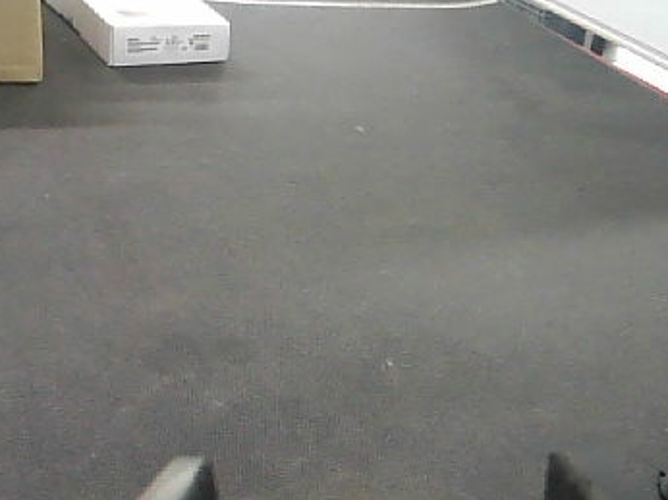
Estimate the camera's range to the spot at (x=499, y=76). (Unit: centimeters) 122 cm
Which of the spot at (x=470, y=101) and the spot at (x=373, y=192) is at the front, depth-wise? the spot at (x=373, y=192)
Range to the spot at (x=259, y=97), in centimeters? 105 cm
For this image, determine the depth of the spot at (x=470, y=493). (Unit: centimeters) 53 cm
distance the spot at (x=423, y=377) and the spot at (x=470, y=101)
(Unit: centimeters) 58 cm
